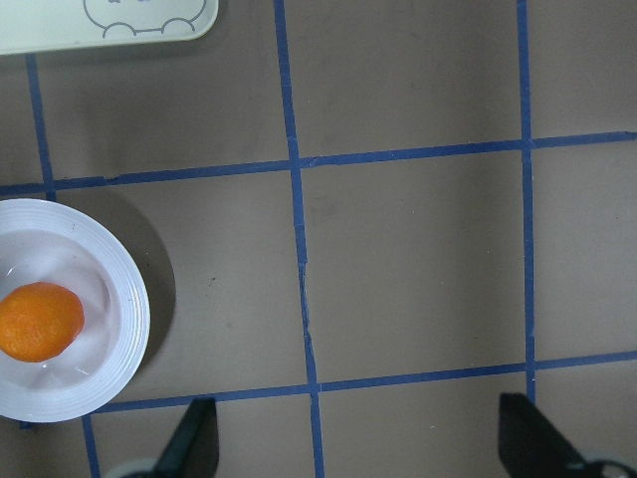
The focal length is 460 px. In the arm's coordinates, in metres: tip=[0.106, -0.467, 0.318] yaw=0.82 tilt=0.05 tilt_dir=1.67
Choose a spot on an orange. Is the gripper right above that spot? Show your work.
Orange: at (41, 314)
Spot straight below the gripper: (322, 272)
Offset right in the image ≈ -0.253 m
Offset up in the image ≈ -0.021 m
Image right, in the arm's axes = (cos(yaw), sin(yaw)) = (cos(0.82), sin(0.82)) = (0.682, 0.731)
Image up, in the arm's axes = (-sin(yaw), cos(yaw)) = (-0.731, 0.682)
Move = offset right × image right + offset up × image up = -0.253 × (0.682, 0.731) + (-0.021) × (-0.731, 0.682) = (-0.157, -0.199) m
Target = tip + move = (0.106, -0.467) + (-0.157, -0.199) = (-0.051, -0.666) m
Distance to move = √((-0.157)² + (-0.199)²) = 0.253 m
Lined up (within 0.02 m)? 0.253 ≥ 0.02, so no
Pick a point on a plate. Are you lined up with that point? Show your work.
Plate: at (52, 243)
Spot straight below the gripper: (322, 272)
Offset right in the image ≈ -0.263 m
Offset up in the image ≈ 0.038 m
Image right, in the arm's axes = (cos(yaw), sin(yaw)) = (cos(0.82), sin(0.82)) = (0.682, 0.731)
Image up, in the arm's axes = (-sin(yaw), cos(yaw)) = (-0.731, 0.682)
Move = offset right × image right + offset up × image up = -0.263 × (0.682, 0.731) + 0.038 × (-0.731, 0.682) = (-0.207, -0.166) m
Target = tip + move = (0.106, -0.467) + (-0.207, -0.166) = (-0.101, -0.633) m
Distance to move = √((-0.207)² + (-0.166)²) = 0.265 m
Lined up (within 0.02 m)? 0.265 ≥ 0.02, so no
